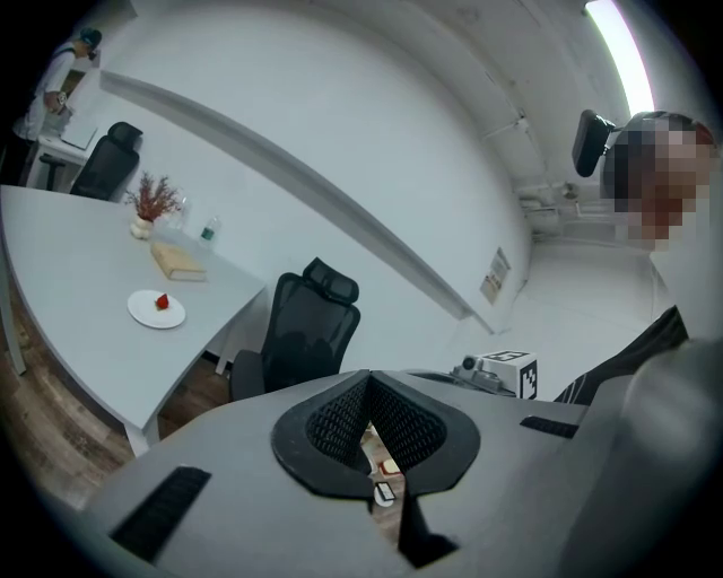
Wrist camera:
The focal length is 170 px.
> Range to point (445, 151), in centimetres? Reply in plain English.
Along the camera's viewing axis, point (445, 151) is 107.6 cm out.
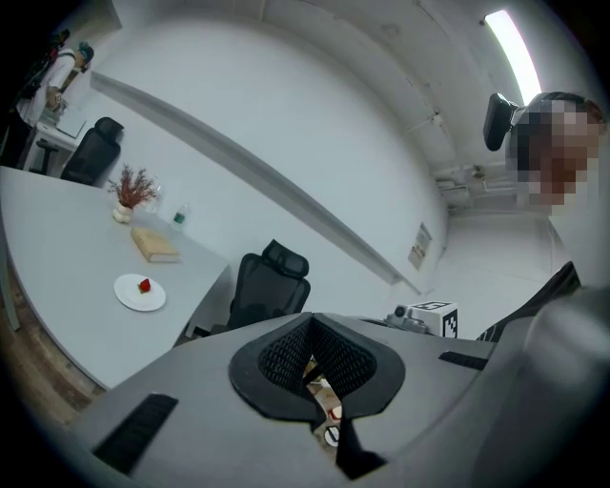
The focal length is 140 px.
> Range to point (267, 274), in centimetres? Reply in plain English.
Along the camera's viewing axis, point (267, 274) is 86.7 cm out.
